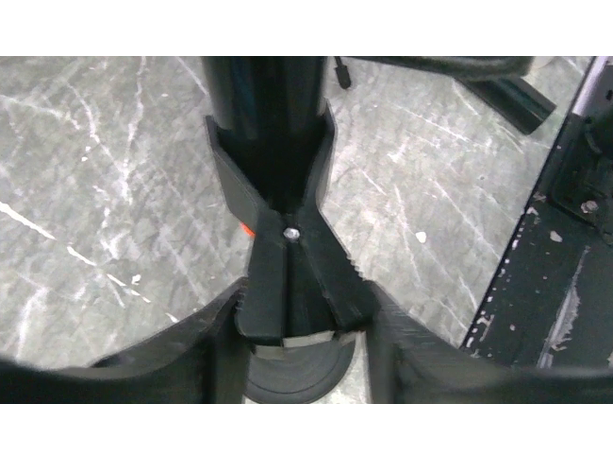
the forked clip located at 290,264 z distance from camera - 0.117 metres
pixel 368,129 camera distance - 0.397 metres
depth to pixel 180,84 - 0.399 metres
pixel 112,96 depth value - 0.389 metres
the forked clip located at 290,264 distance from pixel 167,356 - 0.046 metres
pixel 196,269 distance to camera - 0.339 metres
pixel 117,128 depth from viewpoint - 0.378 metres
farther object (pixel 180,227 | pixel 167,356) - Pixel 180,227
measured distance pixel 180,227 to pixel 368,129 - 0.198 metres
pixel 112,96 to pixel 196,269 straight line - 0.188 metres
